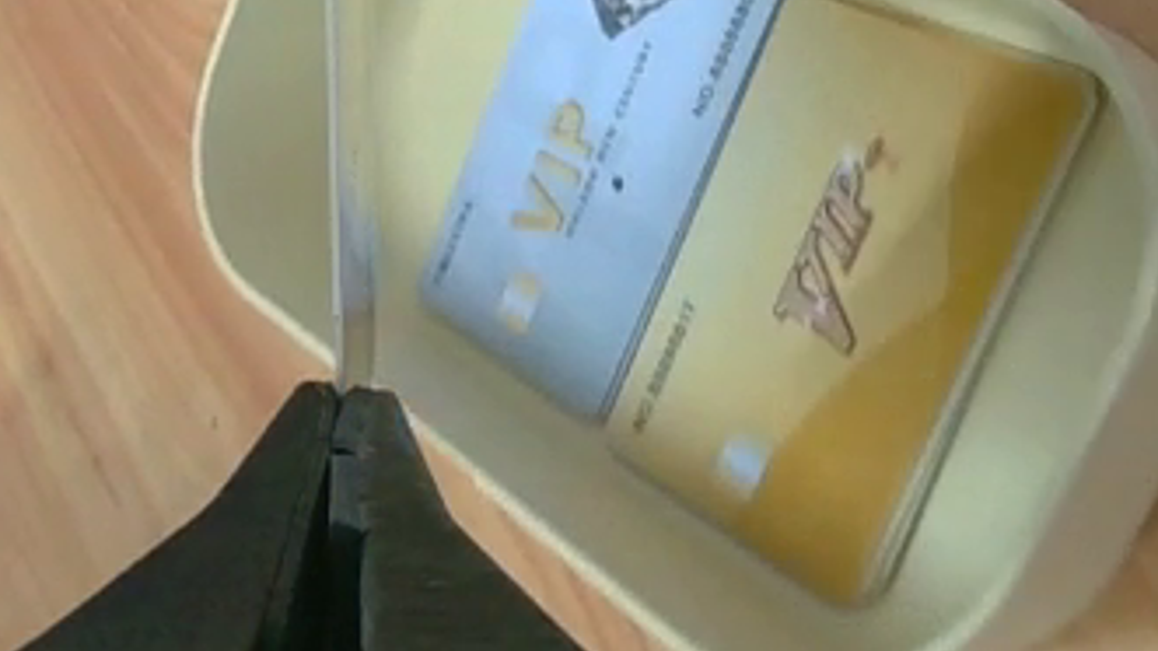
Can you estimate how long the yellow card is? No need to be exact.
Answer: Around 9 cm, longest side.
The tray vs the yellow card, which is nearer the lens?
Answer: Should be the tray.
How far would I have to move to get from the tray seen at (1117,390) to the yellow card seen at (900,145) in a straight line? No need to be exact.
Answer: roughly 7 cm
